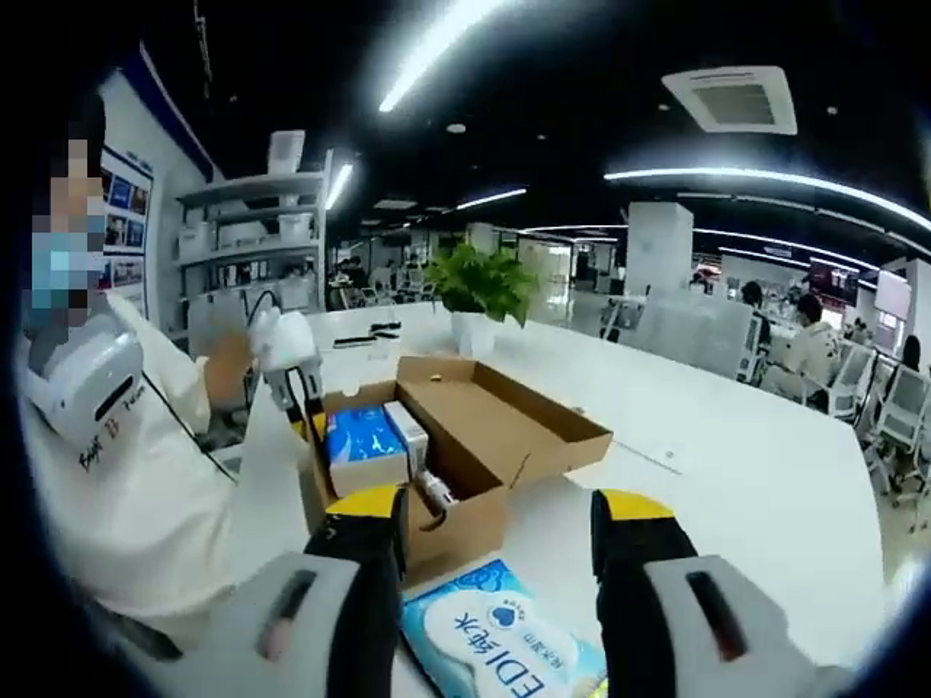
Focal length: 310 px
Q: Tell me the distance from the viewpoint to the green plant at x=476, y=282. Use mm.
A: 850
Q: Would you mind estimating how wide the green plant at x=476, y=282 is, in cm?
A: 17.4
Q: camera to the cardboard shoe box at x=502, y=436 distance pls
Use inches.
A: 13.9
